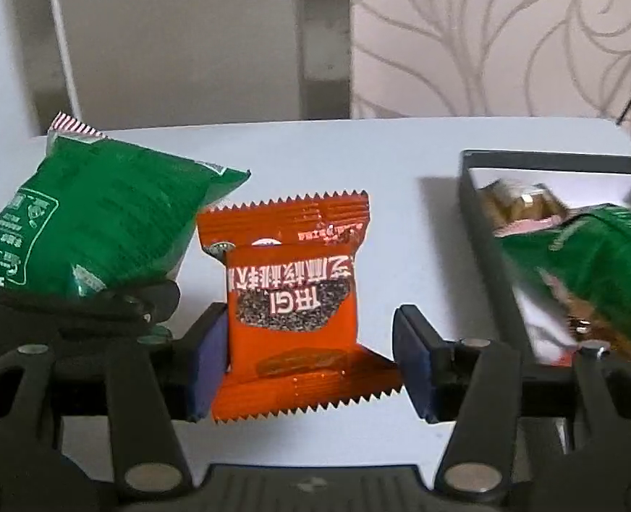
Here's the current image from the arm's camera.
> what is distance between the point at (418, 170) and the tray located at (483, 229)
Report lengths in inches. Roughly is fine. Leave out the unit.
5
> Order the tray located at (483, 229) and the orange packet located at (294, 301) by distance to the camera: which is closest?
orange packet
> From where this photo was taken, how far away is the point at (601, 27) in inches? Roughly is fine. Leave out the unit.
23
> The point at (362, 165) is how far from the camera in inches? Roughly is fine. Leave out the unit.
18
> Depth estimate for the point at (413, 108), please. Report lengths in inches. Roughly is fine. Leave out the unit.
26
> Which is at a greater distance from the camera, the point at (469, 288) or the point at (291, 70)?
point at (291, 70)
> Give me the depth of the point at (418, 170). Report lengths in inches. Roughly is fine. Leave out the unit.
18
